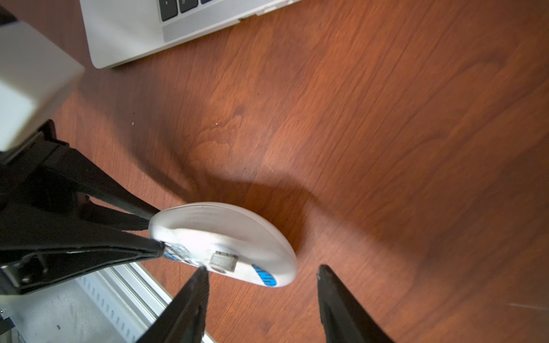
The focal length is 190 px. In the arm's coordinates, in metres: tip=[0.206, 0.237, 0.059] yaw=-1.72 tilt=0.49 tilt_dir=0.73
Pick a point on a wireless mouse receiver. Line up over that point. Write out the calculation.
Wireless mouse receiver: at (222, 261)
Spot straight below the gripper: (285, 248)
Error right in the picture ≈ -0.035 m
Error up in the picture ≈ -0.007 m
Picture right, in the arm's axes = (cos(yaw), sin(yaw)) = (cos(-1.72), sin(-1.72)) = (-0.149, -0.989)
Picture up, in the arm's axes = (-sin(yaw), cos(yaw)) = (0.989, -0.149)
Move = error right × picture right + error up × picture up = -0.035 × (-0.149, -0.989) + (-0.007) × (0.989, -0.149) = (-0.002, 0.036) m
Target = tip + move = (0.206, 0.237) + (-0.002, 0.036) = (0.204, 0.273) m
Distance to move = √((-0.002)² + 0.036²) = 0.036 m
Lined up to begin with (within 0.02 m)? 0.036 ≥ 0.02, so no
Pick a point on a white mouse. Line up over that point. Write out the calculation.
White mouse: at (214, 225)
Spot straight below the gripper: (285, 248)
Error right in the picture ≈ -0.043 m
Error up in the picture ≈ 0.013 m
Picture right, in the arm's axes = (cos(yaw), sin(yaw)) = (cos(-1.72), sin(-1.72)) = (-0.149, -0.989)
Picture up, in the arm's axes = (-sin(yaw), cos(yaw)) = (0.989, -0.149)
Move = error right × picture right + error up × picture up = -0.043 × (-0.149, -0.989) + 0.013 × (0.989, -0.149) = (0.019, 0.041) m
Target = tip + move = (0.206, 0.237) + (0.019, 0.041) = (0.225, 0.278) m
Distance to move = √(0.019² + 0.041²) = 0.045 m
Lined up to begin with (within 0.02 m)? 0.045 ≥ 0.02, so no
